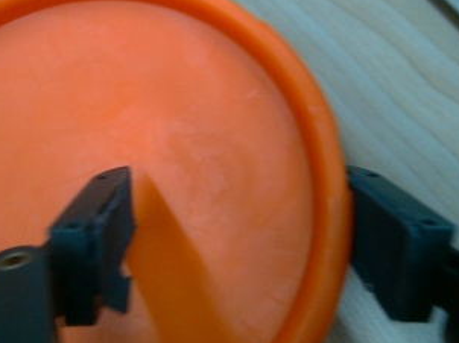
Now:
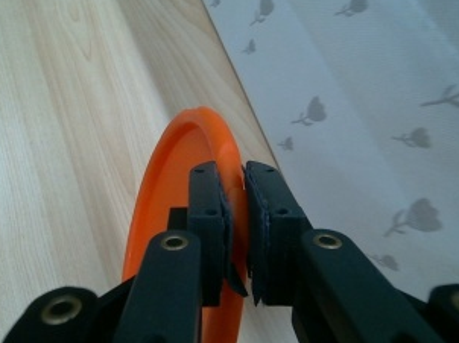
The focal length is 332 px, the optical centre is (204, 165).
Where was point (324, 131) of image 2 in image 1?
out of view
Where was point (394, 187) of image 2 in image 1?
out of view
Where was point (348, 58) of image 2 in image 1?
out of view
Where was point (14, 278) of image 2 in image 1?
out of view
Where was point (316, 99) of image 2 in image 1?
out of view
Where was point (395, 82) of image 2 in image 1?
out of view
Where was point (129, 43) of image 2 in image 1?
out of view
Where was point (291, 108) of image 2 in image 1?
out of view
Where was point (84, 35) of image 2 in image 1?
out of view
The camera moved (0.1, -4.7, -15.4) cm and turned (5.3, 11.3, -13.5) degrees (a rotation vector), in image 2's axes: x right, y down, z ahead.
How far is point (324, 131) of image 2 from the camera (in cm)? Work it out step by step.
In image 1: out of view, so can't triangulate
Depth ≈ 23.4 cm
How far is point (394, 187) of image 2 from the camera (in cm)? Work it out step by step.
In image 1: out of view, so can't triangulate
Depth ≈ 19.1 cm
